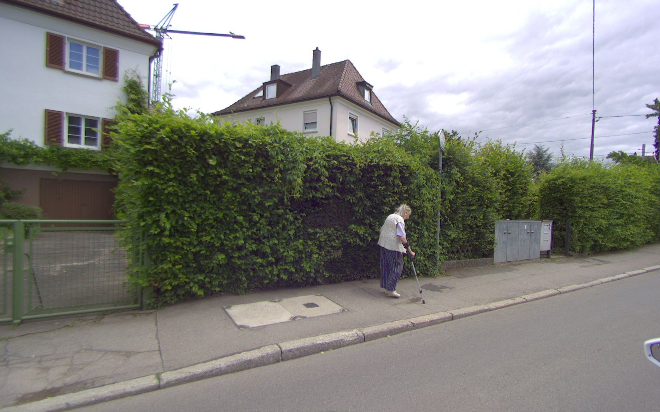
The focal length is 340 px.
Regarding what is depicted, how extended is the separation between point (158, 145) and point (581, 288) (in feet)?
26.2

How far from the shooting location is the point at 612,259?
34.3 ft

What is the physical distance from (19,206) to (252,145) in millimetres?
10592

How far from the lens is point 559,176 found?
1114cm

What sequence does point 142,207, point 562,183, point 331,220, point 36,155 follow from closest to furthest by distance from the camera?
point 142,207, point 331,220, point 562,183, point 36,155

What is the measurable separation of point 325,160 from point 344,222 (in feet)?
3.85

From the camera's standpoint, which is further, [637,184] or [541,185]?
[637,184]

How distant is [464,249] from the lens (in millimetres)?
8423

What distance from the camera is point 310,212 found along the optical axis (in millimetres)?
5793

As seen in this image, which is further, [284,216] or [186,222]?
[284,216]

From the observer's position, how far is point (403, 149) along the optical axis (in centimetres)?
765

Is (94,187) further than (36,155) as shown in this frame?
Yes

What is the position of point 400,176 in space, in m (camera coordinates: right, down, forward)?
(1.35, -0.61, 6.70)

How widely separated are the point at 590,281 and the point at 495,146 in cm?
403

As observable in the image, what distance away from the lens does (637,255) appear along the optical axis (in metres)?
11.2

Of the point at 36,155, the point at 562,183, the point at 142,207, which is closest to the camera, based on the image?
the point at 142,207

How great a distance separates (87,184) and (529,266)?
52.9 feet

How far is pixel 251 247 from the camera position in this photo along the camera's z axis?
5302 mm

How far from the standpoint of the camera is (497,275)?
7.35 metres

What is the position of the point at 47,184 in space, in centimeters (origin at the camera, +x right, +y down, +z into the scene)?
(-1108, -88, 1314)

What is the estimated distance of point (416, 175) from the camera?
6833 millimetres

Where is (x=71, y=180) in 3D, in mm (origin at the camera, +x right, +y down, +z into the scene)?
(-10477, -1069, 13596)

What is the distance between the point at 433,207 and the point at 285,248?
3.52m
